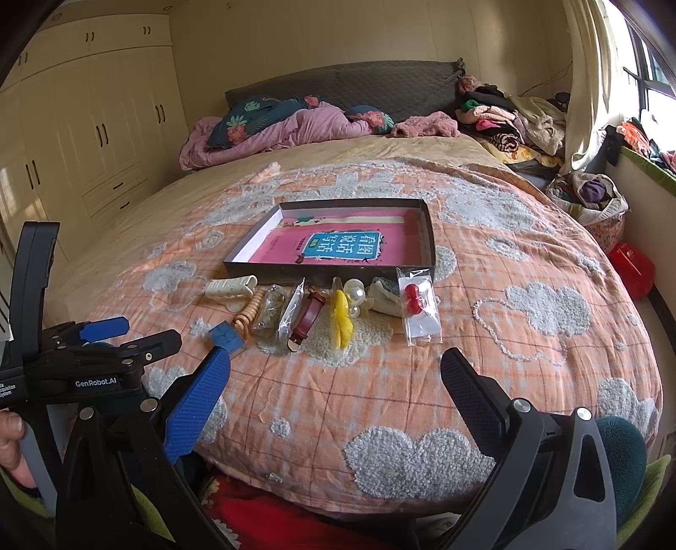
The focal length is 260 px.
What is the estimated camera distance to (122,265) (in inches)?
21.22

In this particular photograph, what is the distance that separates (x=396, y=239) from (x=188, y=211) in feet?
2.350

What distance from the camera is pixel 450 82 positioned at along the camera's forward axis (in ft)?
4.864

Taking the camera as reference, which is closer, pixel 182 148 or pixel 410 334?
pixel 410 334

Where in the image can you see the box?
[427, 236]

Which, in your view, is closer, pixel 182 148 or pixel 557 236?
pixel 557 236

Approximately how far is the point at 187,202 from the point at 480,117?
171.7 cm

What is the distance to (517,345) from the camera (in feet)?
0.754

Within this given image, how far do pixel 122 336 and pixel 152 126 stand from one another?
267.9cm

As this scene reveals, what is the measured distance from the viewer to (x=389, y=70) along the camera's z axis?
1577 millimetres

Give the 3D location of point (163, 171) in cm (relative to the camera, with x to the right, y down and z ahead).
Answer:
(-180.3, -110.7, 212.0)

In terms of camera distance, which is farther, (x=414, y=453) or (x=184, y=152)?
(x=184, y=152)

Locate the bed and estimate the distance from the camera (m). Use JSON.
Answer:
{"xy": [528, 270], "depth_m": 0.315}

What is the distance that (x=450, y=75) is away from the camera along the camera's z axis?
1.454 metres

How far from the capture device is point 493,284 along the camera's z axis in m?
0.303

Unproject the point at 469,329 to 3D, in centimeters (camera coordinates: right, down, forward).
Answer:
(14.9, 5.8, 26.0)

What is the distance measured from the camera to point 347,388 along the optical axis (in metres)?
0.239

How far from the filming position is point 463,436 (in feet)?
0.596

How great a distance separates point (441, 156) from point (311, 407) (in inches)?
40.07
